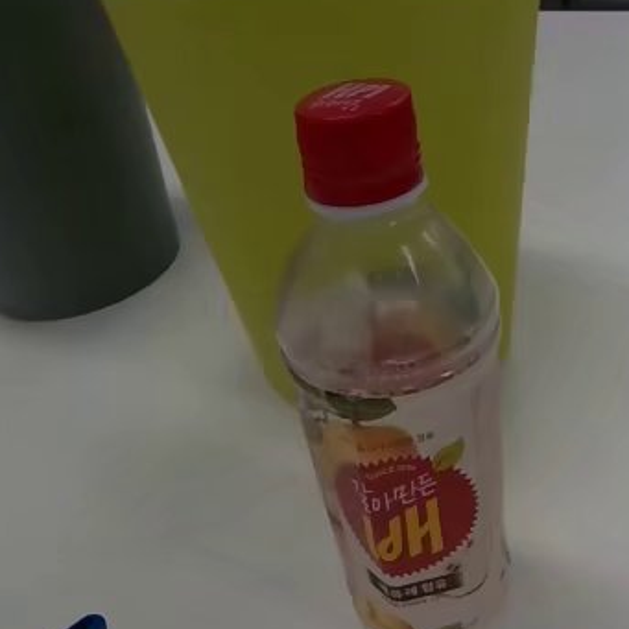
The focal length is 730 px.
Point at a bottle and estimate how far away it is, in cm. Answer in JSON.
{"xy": [390, 338], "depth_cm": 19.3}
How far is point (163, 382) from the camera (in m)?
0.46
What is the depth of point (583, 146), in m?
0.60
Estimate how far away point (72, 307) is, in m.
0.53
